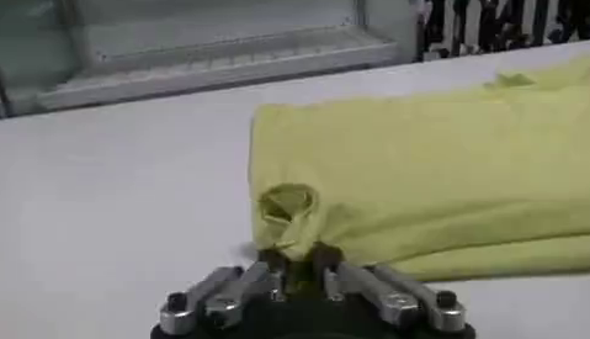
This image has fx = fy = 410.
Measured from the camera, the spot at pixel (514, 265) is 8.5 in away.
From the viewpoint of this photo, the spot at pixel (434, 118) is 15.3 in away.
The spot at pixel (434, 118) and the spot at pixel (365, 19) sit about 37.6 in from each other.
